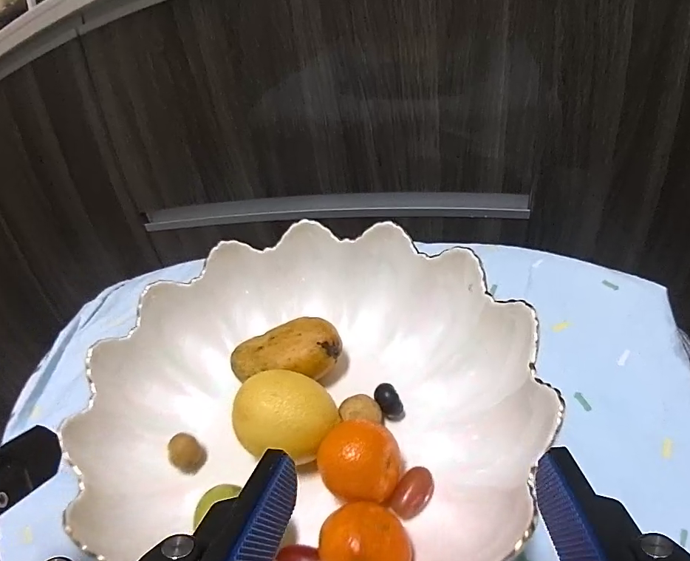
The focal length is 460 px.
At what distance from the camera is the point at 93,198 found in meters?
0.671

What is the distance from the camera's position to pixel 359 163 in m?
0.566

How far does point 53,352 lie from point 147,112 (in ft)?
1.158

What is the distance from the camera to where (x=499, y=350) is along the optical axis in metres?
0.243

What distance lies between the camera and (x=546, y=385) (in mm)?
199

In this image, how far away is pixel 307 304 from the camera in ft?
1.086

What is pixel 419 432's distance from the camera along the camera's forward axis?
0.259m

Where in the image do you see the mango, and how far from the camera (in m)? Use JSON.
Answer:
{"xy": [287, 350], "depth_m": 0.279}

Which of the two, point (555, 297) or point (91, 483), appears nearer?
point (91, 483)

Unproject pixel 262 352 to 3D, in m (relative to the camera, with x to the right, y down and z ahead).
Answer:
(-0.053, 0.045, 0.282)

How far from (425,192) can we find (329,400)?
0.393 m

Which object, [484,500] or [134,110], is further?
[134,110]

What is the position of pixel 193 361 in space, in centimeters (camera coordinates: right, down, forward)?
(-11.0, 5.5, 31.2)

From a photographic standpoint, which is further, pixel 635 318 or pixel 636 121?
pixel 636 121

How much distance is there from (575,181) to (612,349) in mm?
310

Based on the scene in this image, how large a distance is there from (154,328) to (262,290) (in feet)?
0.278

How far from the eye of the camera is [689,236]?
1.659 feet

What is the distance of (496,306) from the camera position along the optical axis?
0.832 feet
